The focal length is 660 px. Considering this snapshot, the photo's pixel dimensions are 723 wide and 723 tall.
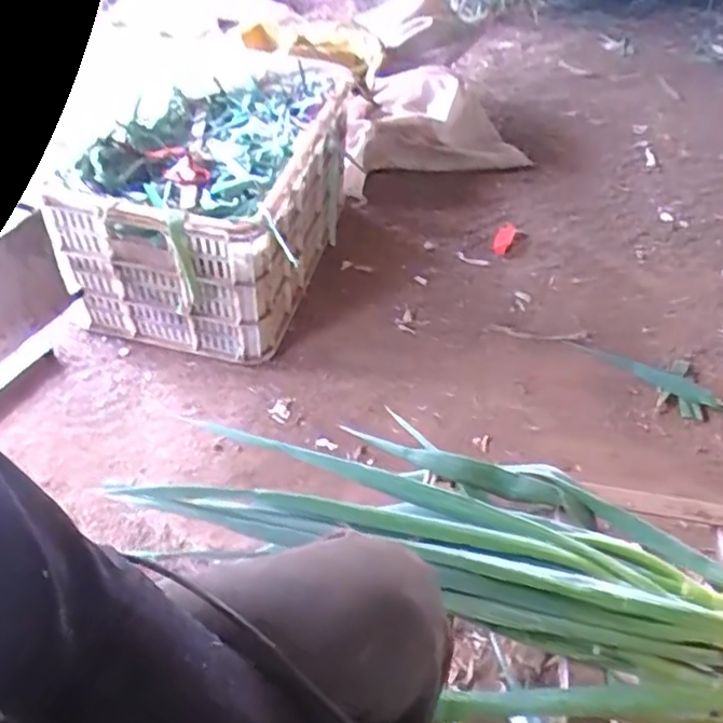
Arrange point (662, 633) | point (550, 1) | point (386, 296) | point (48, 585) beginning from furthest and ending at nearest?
point (550, 1)
point (386, 296)
point (662, 633)
point (48, 585)

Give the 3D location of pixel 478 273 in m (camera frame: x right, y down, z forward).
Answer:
(0.271, -0.203, 1.537)

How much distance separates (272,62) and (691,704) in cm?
140.5

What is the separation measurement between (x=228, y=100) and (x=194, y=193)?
386mm

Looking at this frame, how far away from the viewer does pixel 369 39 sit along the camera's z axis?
1.801 meters

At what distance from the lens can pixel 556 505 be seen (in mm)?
757

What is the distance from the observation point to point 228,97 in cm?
146.0

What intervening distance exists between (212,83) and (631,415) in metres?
1.153

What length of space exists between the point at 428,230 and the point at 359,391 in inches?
24.80

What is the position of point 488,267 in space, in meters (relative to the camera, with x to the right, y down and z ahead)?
(0.292, -0.218, 1.532)

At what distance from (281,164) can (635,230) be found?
0.902m

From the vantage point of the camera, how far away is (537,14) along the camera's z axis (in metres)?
2.444

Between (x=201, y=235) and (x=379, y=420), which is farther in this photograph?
(x=379, y=420)

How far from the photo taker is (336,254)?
147.6 centimetres

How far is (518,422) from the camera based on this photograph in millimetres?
1222

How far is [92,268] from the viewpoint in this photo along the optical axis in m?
1.184

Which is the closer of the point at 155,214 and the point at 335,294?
the point at 155,214

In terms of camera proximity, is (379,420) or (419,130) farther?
(419,130)

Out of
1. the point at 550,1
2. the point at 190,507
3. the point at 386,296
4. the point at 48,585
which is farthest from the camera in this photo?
the point at 550,1

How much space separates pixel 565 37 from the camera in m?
2.343

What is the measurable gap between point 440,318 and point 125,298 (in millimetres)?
619

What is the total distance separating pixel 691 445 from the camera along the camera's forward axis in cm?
120.5

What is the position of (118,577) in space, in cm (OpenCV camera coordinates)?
(-12.9, 11.4, 35.1)
